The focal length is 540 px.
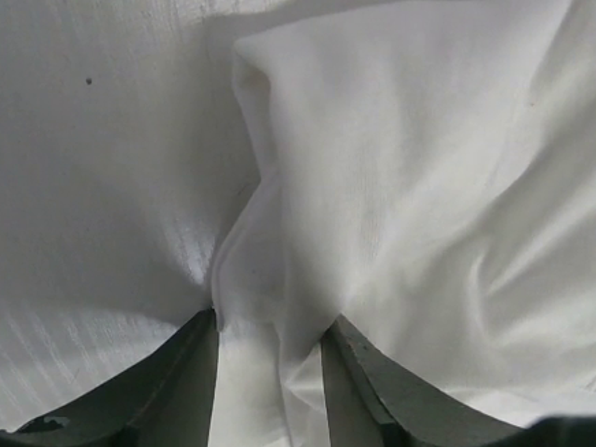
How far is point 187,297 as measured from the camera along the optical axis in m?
0.139

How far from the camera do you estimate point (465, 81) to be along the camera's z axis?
0.375ft

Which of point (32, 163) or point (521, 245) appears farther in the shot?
point (521, 245)

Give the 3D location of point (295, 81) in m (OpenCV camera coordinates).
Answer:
(-0.001, -0.028, 0.108)

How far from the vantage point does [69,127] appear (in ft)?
0.338

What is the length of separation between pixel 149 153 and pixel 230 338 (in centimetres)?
6.2

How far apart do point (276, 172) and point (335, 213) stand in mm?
16

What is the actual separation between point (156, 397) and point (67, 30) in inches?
2.56

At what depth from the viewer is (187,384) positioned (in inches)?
3.94

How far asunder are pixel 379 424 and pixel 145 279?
77mm

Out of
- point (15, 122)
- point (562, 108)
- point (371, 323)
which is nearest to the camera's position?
point (15, 122)

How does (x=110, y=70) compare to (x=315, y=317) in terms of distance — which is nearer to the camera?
(x=110, y=70)

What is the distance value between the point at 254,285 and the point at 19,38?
7.5cm

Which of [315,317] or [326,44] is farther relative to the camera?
[315,317]

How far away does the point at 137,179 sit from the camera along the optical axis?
0.377ft

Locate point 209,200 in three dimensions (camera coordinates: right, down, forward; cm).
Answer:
(-2.1, -0.5, 12.6)

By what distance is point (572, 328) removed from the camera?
14.7 cm

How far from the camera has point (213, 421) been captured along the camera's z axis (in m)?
0.172

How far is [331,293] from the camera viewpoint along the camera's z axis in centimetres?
13.0

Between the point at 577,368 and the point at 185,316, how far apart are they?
0.111 metres

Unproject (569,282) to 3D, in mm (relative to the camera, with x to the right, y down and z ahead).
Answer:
(70, 15, 140)

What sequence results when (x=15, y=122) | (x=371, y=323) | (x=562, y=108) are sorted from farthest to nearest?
(x=371, y=323)
(x=562, y=108)
(x=15, y=122)

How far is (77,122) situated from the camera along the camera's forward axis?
103mm
